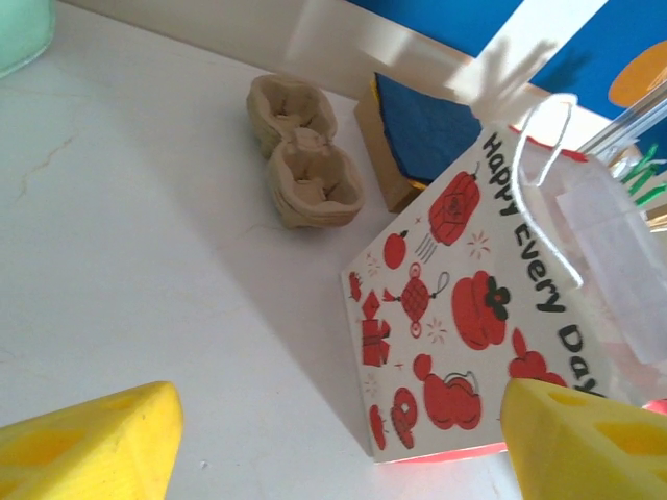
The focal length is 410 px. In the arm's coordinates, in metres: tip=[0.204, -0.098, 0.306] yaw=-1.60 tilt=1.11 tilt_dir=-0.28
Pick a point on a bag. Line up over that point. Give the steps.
Bag: at (471, 296)
Spot straight below the gripper: (169, 490)
Gap right in the picture: about 0.167 m
Gap up in the picture: about 0.120 m
Picture right, in the arm's axes = (cos(yaw), sin(yaw)) = (cos(-1.60), sin(-1.60)) = (-0.029, -1.000)
Picture up, in the arm's axes = (-sin(yaw), cos(yaw)) = (1.000, -0.029)
Move = gap right * picture right + gap up * picture up = 0.167 * (-0.029, -1.000) + 0.120 * (1.000, -0.029) = (0.115, -0.170) m
Goal = tip + move = (0.204, -0.098) + (0.115, -0.170) = (0.319, -0.268) m
Distance to move = sqrt(0.115^2 + (-0.170)^2) = 0.205 m
Lined up already (within 0.02 m)? 0.205 >= 0.02, so no
